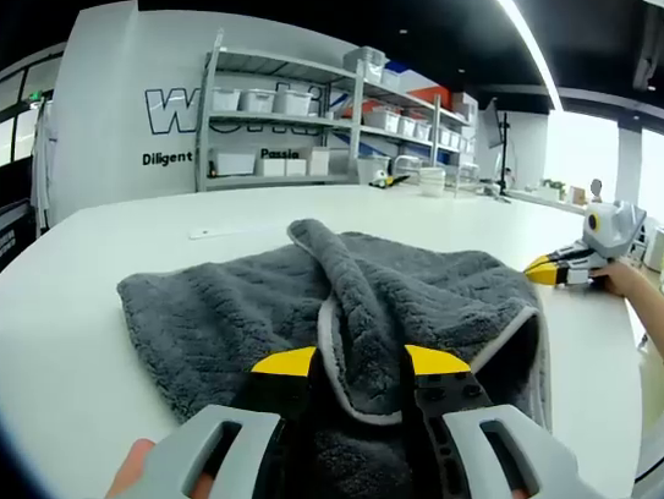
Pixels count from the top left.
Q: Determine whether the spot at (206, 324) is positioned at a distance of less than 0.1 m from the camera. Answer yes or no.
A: no
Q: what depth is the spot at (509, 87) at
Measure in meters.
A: 3.569 m
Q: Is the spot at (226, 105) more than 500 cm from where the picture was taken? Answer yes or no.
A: no
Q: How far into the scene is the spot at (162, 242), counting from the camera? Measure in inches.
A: 14.1 in
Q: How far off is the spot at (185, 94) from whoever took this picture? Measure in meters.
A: 1.888 m
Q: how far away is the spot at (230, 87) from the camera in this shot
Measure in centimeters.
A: 211.3 cm
